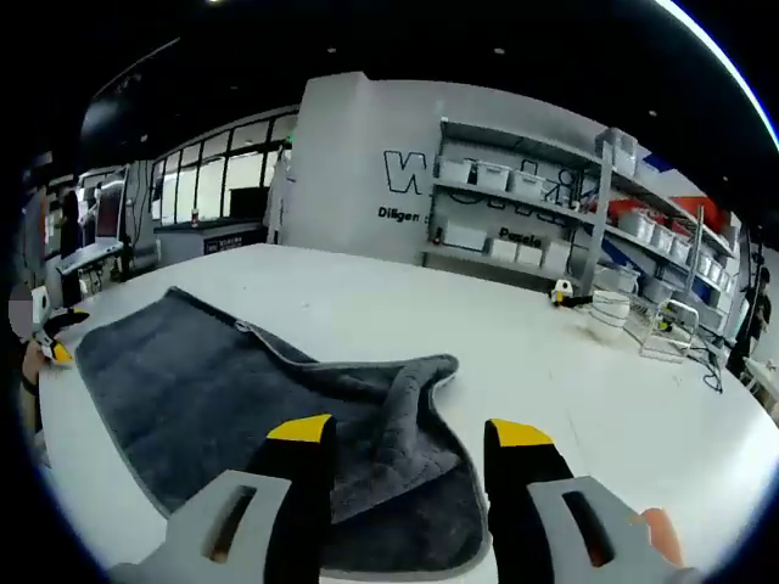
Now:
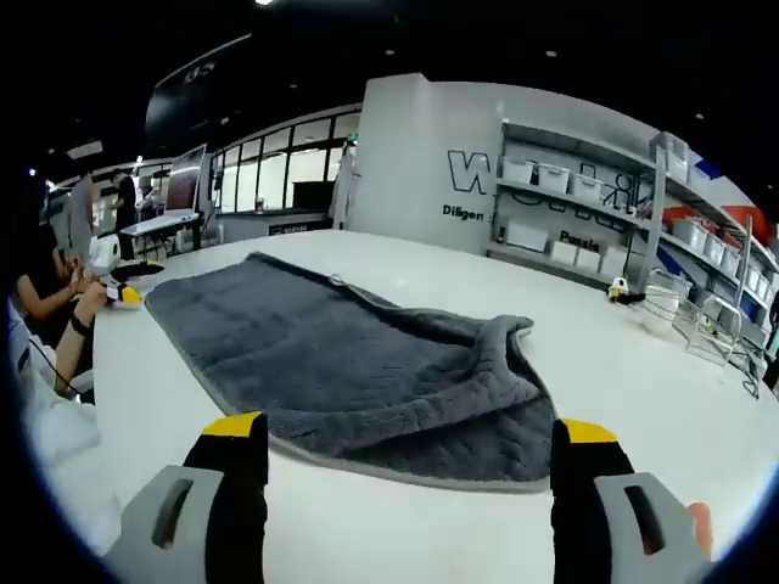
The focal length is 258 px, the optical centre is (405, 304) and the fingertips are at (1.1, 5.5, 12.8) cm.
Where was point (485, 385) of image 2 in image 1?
[390, 466]
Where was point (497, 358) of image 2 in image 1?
[405, 428]
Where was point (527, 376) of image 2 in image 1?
[445, 440]
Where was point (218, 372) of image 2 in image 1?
[136, 455]
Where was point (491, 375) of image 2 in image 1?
[397, 452]
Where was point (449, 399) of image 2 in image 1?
[353, 488]
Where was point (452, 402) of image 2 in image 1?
[355, 491]
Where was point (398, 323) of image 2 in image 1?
[303, 379]
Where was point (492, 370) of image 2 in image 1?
[399, 446]
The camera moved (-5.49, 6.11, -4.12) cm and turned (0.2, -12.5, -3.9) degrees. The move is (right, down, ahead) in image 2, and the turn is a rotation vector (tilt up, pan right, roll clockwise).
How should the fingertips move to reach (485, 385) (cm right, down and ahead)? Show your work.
Same point in image 1: (390, 466)
Lens distortion: too large to triangulate
Estimated depth ≈ 19.8 cm
Right of the camera ≈ 6.6 cm
Down from the camera ≈ 6.7 cm
Offset = (right, down, depth) - fingertips = (6.6, 6.7, 19.8) - (1.1, 5.5, 12.8) = (5.5, 1.2, 7.0) cm
Is that point where the fingertips would close? no
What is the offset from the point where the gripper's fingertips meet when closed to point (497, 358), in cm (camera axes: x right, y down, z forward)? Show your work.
Same point in image 1: (405, 428)
Lens distortion: too large to triangulate
Estimated depth ≈ 22.5 cm
Right of the camera ≈ 8.5 cm
Down from the camera ≈ 5.0 cm
Offset = (right, down, depth) - fingertips = (8.5, 5.0, 22.5) - (1.1, 5.5, 12.8) = (7.4, -0.5, 9.7) cm
Is that point where the fingertips would close? no
